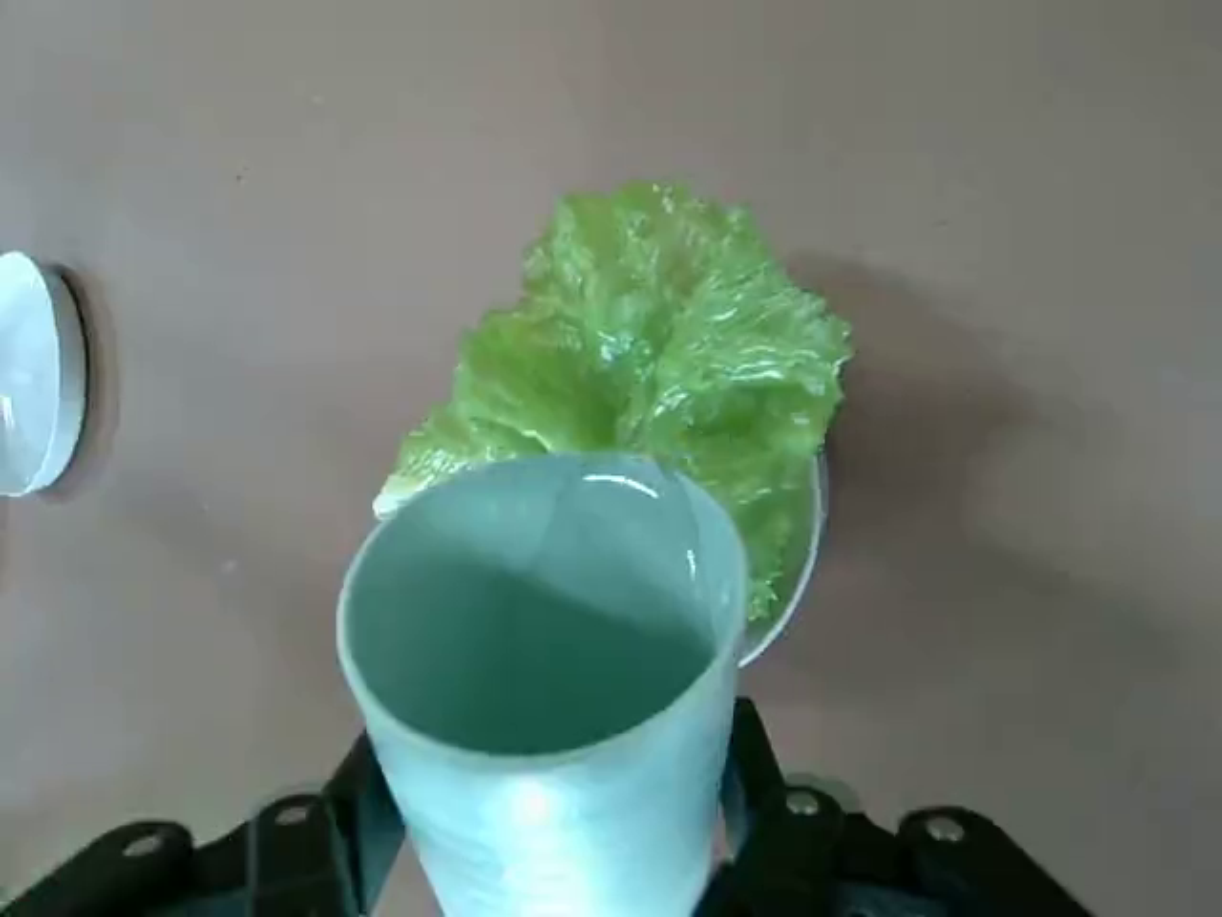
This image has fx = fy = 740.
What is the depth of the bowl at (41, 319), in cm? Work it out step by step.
Actual size: about 15.9 cm
Opposite edges: (42, 268), (42, 488)
Size in the image = 488 - 268 = 220 px
Depth = focal length * actual size / size in the image = 740 * 15.9 / 220 = 53.5 cm
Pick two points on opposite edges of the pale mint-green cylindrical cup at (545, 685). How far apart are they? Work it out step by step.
Actual size: about 5.7 cm
Opposite edges: (350, 685), (734, 685)
Size in the image = 734 - 350 = 384 px
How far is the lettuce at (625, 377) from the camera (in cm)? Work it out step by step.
Actual size: about 10.5 cm
Opposite edges: (469, 334), (826, 433)
Size in the image = sqrt((826 - 469)^2 + (433 - 334)^2) = 370 px
Depth = focal length * actual size / size in the image = 740 * 10.5 / 370 = 21.0 cm
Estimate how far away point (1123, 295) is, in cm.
19.3
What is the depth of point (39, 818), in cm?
59.4
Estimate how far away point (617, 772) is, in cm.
9.9
